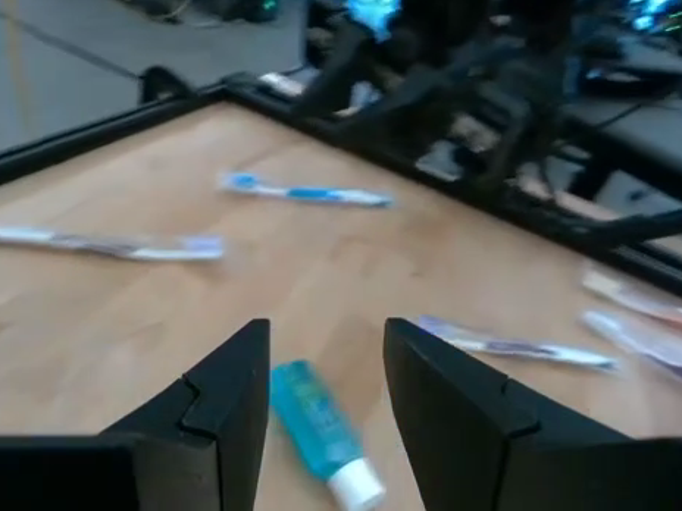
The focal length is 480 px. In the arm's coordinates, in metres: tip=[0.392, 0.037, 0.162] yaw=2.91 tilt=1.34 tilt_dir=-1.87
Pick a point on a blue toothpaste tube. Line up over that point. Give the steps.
Blue toothpaste tube: pixel (319, 432)
Going straight down, the gripper lands: below the image
Offset right in the image ≈ 0.047 m
Offset up in the image ≈ 0.080 m
Image right, in the arm's axes = (cos(yaw), sin(yaw)) = (cos(2.91), sin(2.91)) = (-0.973, 0.230)
Image up, in the arm's axes = (-sin(yaw), cos(yaw)) = (-0.230, -0.973)
Move = offset right * image right + offset up * image up = 0.047 * (-0.973, 0.230) + 0.080 * (-0.230, -0.973) = (-0.064, -0.067) m
Goal = tip + move = (0.392, 0.037) + (-0.064, -0.067) = (0.328, -0.030) m
Length of the move = sqrt((-0.064)^2 + (-0.067)^2) = 0.093 m
Already lined up (within 0.02 m)? 0.093 >= 0.02, so no
